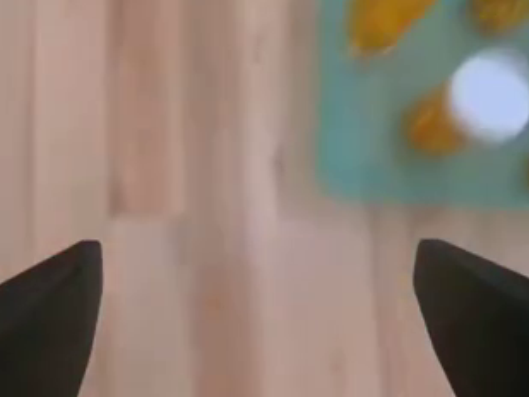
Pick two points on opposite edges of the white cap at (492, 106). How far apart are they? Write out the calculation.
Actual span ~ 5.3 cm
Endpoints: (492, 48), (492, 142)
Apparent span = 142 - 48 = 94 px
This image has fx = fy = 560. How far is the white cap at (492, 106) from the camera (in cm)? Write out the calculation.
Distance from the camera = focal length * actual span / apparent span = 560 * 5.3 / 94 = 31.6 cm
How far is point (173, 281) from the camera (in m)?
0.323
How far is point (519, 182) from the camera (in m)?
0.361
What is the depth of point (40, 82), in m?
0.337
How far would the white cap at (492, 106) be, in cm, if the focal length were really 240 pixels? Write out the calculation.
Distance from the camera = focal length * actual span / apparent span = 240 * 5.3 / 94 = 13.5 cm
